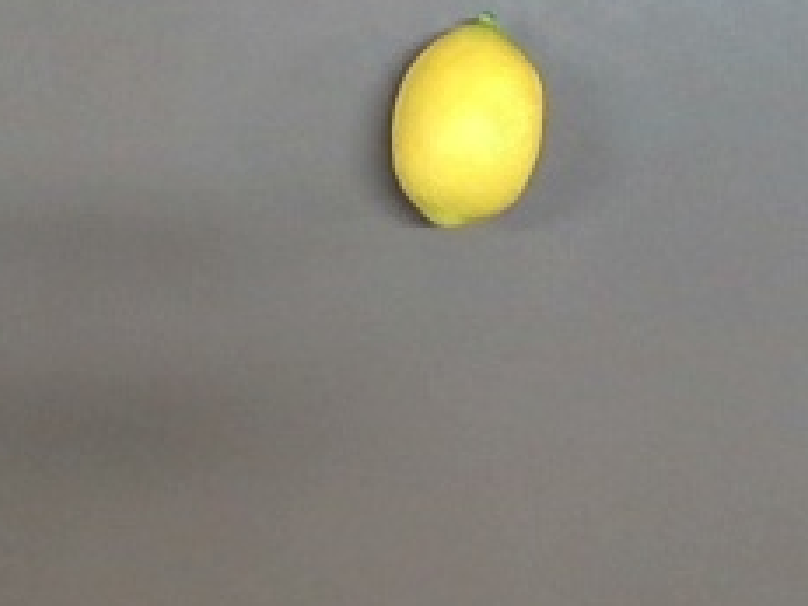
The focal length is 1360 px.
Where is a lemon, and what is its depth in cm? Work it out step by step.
Position in the image: (470, 92)
Opposite edges: (468, 22), (468, 222)
Apparent size = 222 - 22 = 200 px
Actual size ≈ 8.5 cm
Depth = focal length * actual size / apparent size = 1360 * 8.5 / 200 = 57.8 cm
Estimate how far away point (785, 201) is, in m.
0.621
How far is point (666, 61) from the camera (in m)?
0.615
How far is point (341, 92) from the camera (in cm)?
62.2
